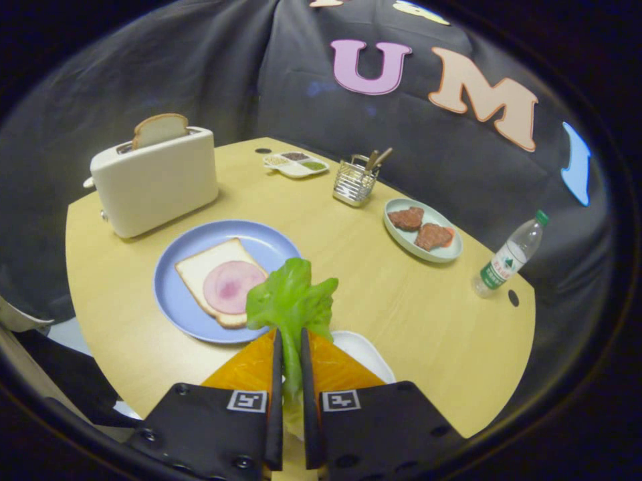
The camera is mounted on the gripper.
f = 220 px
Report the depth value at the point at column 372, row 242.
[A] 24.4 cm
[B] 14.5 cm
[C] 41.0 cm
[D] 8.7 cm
[C] 41.0 cm
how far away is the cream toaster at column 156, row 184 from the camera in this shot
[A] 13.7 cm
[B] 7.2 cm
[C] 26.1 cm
[C] 26.1 cm
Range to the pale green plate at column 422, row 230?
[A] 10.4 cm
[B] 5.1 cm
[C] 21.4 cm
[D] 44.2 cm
[D] 44.2 cm
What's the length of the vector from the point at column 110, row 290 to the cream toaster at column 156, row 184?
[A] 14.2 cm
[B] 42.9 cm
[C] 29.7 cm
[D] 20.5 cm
[D] 20.5 cm
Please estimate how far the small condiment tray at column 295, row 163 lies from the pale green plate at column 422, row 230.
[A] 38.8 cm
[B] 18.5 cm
[A] 38.8 cm
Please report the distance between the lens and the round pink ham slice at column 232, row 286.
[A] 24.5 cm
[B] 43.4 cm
[A] 24.5 cm
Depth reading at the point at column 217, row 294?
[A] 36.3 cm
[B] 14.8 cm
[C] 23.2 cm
[C] 23.2 cm
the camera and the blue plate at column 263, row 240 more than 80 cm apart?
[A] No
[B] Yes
[A] No
